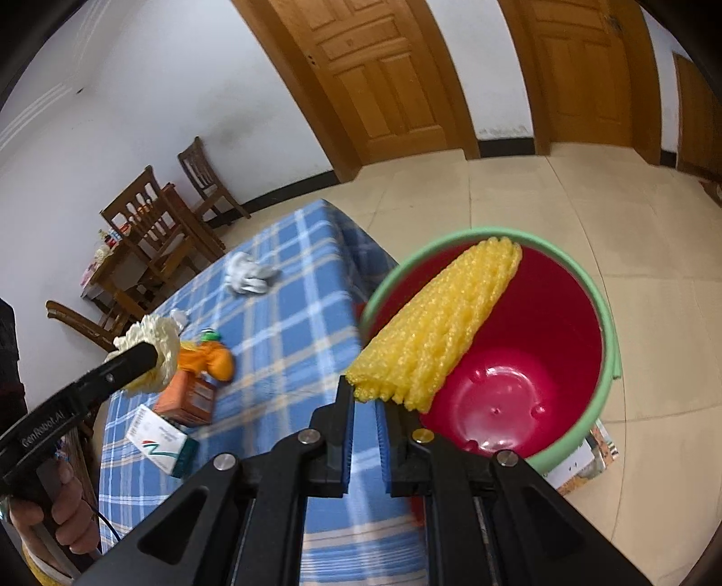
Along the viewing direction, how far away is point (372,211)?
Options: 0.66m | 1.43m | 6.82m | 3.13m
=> 1.43m
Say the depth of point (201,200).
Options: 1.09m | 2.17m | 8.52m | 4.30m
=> 2.17m
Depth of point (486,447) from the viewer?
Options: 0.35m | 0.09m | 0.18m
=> 0.35m
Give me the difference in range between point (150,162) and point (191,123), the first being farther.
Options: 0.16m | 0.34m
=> 0.34m
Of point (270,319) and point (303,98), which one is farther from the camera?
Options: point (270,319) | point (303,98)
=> point (303,98)
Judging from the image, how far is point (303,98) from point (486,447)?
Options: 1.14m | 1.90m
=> 1.90m
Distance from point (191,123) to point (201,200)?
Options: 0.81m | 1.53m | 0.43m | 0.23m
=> 0.81m
